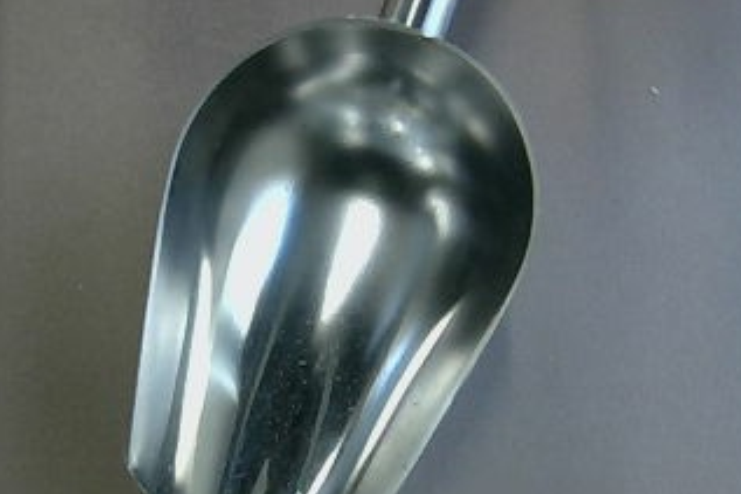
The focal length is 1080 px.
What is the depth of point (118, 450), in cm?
32.3
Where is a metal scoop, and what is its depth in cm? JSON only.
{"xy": [333, 312], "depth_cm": 30.3}
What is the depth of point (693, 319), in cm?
32.4
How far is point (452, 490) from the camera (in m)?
0.319
